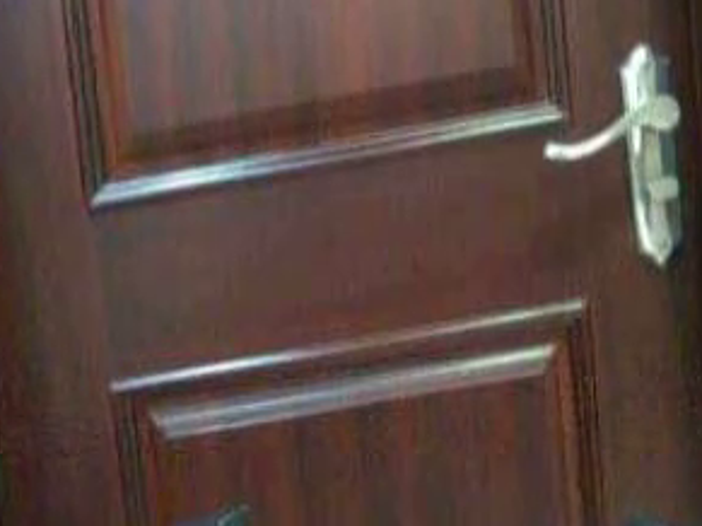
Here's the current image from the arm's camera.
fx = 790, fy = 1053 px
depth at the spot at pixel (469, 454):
74 centimetres
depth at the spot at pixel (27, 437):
76 centimetres
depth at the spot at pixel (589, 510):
73 centimetres
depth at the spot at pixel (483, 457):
74 centimetres
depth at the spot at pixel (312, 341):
74 centimetres
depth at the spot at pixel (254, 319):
75 centimetres
